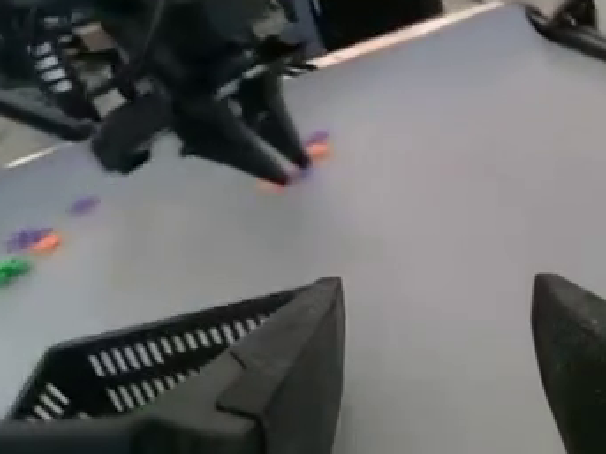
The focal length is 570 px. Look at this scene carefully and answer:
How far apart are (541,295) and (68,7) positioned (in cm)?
34.5

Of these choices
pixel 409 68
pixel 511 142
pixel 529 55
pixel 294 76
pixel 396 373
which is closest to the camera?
pixel 396 373

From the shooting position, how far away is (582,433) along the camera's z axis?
8.1 cm

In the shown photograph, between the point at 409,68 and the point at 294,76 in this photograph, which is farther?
the point at 294,76

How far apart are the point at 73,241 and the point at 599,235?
0.46 meters

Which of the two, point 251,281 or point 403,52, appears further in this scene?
point 403,52

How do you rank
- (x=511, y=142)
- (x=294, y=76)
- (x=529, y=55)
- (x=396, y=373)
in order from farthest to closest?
(x=294, y=76) > (x=529, y=55) > (x=511, y=142) > (x=396, y=373)

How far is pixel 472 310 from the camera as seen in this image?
31.8cm

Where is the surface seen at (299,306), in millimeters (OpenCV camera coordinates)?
(0, 12, 91)

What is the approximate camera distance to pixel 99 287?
0.48 meters

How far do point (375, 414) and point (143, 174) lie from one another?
458mm

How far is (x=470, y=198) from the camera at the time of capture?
1.340 ft

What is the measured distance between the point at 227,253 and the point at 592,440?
0.40 m

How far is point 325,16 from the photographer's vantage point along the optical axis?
2.35m

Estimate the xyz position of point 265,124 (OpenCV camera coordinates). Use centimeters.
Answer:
(-2.7, -7.8, 44.0)

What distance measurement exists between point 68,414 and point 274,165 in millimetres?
199

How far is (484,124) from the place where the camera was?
498 millimetres

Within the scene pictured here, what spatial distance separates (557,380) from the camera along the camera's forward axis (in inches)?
3.50

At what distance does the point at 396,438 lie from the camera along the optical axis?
268mm

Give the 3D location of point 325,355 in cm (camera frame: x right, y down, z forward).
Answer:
(0.4, 1.9, 8.4)

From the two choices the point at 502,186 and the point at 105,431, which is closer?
the point at 105,431

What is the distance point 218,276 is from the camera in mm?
435

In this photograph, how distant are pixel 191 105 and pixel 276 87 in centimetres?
7.4
